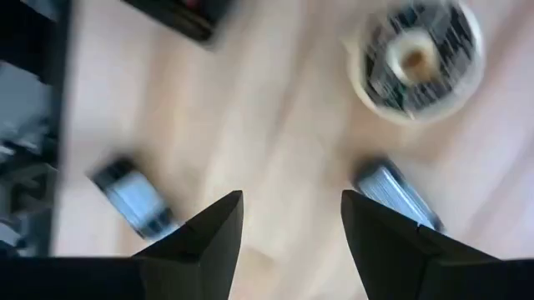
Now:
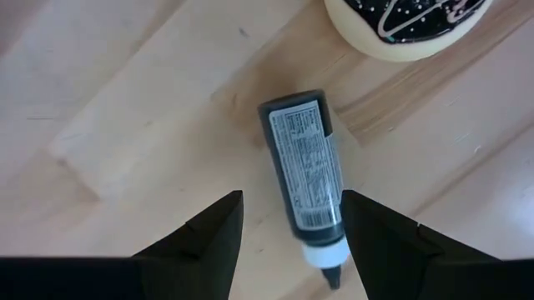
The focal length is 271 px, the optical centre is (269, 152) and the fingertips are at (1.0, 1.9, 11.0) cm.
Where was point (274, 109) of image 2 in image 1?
[360, 178]
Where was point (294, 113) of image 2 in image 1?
[374, 179]
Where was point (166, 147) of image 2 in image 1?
[302, 218]
